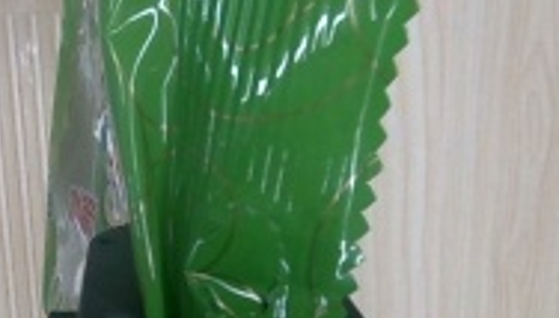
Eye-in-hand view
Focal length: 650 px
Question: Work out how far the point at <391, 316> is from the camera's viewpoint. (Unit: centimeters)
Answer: Its depth is about 36.4 centimeters.

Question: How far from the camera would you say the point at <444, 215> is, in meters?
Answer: 0.369 meters from the camera.

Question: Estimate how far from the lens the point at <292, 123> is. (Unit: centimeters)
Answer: Close to 7.0 centimeters.

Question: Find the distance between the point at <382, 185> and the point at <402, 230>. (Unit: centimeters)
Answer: I'd say 2.8 centimeters.

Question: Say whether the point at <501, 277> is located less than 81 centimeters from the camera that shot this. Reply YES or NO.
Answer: YES

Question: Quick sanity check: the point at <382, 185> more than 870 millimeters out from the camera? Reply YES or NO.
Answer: NO

